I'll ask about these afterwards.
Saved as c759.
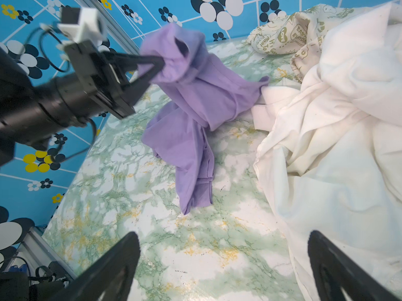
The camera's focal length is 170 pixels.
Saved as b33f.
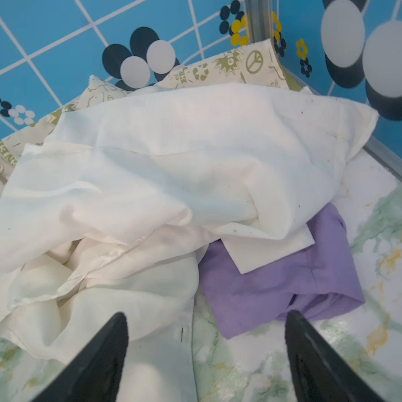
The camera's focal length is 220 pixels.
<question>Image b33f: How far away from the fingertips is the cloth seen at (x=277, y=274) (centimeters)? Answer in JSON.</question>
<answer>{"result_cm": 13.5}</answer>
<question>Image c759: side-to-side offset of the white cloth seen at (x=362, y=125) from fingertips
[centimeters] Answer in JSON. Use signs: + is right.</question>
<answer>{"right_cm": 16.5}</answer>
